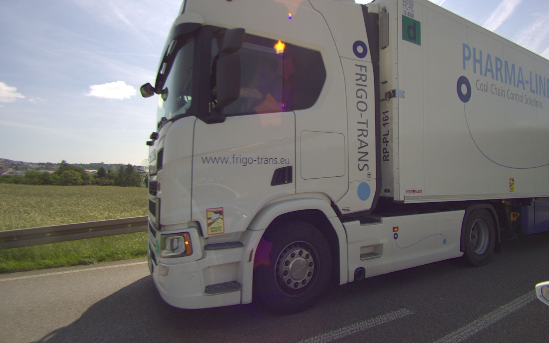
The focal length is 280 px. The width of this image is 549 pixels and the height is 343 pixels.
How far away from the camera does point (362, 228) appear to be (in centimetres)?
353

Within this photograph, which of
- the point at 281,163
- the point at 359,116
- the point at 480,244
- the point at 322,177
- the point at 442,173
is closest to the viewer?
the point at 281,163

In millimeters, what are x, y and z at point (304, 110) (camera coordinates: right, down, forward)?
(311, -689, 3192)

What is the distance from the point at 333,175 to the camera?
341 centimetres

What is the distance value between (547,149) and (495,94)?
2382mm

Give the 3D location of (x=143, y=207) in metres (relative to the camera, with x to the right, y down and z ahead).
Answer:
(-6.76, 1.64, 14.35)

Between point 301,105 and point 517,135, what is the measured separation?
5.01 meters

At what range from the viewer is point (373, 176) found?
3714mm

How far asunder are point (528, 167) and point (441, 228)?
10.6ft

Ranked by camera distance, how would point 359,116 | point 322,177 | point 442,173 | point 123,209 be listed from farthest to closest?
point 123,209
point 442,173
point 359,116
point 322,177

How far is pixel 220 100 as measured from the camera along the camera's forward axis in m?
4.75

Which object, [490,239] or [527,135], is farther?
[527,135]

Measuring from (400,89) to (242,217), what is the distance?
2.89 meters

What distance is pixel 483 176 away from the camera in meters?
4.92

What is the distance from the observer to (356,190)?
359cm

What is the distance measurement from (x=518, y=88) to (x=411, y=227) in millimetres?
4068

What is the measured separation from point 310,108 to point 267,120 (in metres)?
0.54

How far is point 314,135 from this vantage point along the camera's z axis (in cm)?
328

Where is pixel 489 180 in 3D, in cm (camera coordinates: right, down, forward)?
(379, 12, 502)

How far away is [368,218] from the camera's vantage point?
11.9 ft

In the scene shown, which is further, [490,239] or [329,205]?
[490,239]

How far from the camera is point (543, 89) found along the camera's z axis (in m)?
6.23
